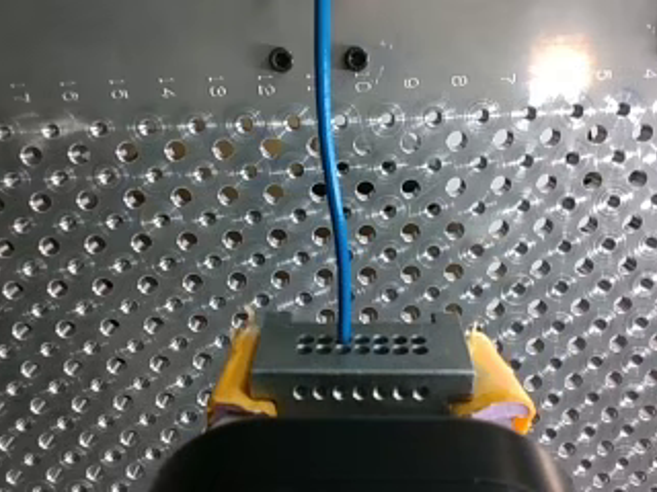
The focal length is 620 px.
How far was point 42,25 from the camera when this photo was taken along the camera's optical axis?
25.2cm

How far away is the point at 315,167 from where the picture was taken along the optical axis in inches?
10.56

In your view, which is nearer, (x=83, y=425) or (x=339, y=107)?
(x=339, y=107)

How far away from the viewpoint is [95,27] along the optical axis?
0.827 ft

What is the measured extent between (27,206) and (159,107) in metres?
0.073

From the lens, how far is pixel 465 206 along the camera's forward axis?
27.4 centimetres

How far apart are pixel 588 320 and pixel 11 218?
0.266 metres

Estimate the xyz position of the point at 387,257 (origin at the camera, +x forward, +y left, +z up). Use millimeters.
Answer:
(283, -27, -5)

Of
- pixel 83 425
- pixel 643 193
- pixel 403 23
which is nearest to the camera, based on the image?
pixel 403 23

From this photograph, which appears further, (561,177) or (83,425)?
(83,425)

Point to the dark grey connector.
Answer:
[362, 370]

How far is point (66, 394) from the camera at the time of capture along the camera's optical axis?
0.990 feet

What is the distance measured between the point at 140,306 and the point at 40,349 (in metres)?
0.053

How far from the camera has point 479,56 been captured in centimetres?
25.4

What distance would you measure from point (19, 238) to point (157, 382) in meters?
0.089

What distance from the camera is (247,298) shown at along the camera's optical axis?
0.287 metres

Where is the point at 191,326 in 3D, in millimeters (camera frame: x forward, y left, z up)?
(292, 64, -38)

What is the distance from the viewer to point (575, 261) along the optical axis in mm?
281
